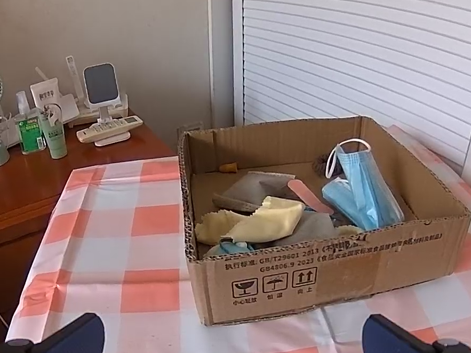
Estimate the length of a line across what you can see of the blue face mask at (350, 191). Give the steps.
Real size ≈ 6.5 cm
Opposite edges: (328, 203), (382, 176)
Apparent size = √((382 - 328)² + (203 - 176)²) = 60 px
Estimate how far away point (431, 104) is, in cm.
58.6
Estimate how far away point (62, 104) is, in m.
0.840
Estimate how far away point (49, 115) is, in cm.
67.2
